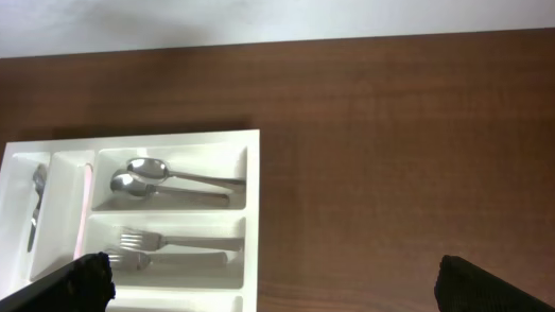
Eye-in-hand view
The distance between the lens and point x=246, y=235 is 18 in.
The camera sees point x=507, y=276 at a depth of 18 in.
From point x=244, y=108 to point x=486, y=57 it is 15 in.
